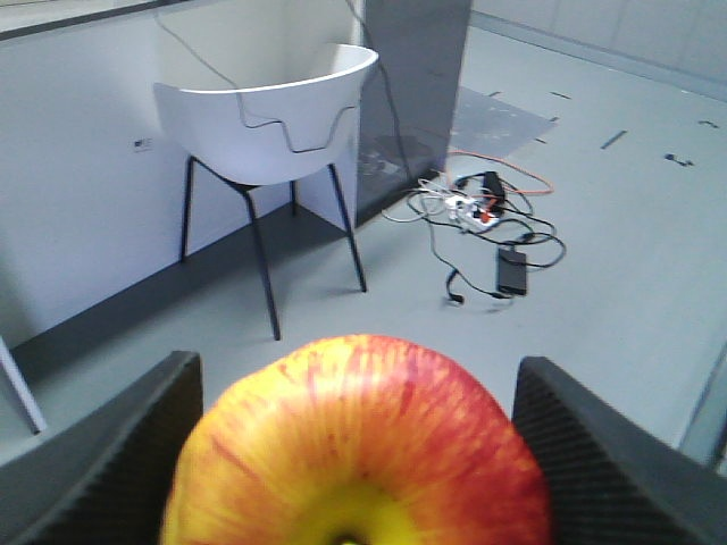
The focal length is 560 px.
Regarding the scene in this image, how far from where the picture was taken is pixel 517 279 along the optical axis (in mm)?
1937

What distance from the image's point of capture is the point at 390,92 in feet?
6.30

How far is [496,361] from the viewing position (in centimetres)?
167.5

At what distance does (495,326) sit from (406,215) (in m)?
0.64

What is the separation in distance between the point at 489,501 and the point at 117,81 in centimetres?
160.4

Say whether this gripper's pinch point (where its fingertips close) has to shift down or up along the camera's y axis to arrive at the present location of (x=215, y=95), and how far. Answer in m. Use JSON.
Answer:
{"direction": "up", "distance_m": 0.379}

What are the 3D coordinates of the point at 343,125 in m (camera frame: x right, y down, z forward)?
(-0.050, -0.346, 1.493)

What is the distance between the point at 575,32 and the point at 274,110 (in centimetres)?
306.9

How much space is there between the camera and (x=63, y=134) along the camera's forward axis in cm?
143.0

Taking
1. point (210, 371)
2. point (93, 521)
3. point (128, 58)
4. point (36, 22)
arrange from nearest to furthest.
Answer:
point (93, 521), point (36, 22), point (128, 58), point (210, 371)

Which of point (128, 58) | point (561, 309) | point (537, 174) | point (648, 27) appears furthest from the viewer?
point (648, 27)

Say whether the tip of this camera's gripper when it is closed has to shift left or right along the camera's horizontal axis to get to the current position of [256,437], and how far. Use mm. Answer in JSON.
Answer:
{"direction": "left", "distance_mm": 18}

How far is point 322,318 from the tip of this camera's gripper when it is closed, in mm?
1670

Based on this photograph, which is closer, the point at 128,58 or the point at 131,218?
the point at 128,58

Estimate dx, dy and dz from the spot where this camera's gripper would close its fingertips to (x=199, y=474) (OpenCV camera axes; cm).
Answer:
(-4.0, 2.4, 1.8)

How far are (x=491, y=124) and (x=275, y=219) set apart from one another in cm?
135.3

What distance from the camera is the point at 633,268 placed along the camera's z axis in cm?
205.0

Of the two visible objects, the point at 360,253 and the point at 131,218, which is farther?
the point at 360,253

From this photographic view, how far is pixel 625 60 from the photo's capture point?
3.53m

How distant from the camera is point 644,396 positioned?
1.61 meters

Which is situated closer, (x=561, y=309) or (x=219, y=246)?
(x=561, y=309)

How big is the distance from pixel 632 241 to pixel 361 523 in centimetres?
233.5

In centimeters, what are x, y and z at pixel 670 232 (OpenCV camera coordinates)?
(122.4, -9.1, 224.1)

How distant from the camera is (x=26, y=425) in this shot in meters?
1.39

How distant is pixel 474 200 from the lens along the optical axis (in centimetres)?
225.9

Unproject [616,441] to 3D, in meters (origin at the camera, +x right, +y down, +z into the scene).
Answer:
(0.038, 0.028, 0.085)

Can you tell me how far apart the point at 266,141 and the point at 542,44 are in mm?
3096
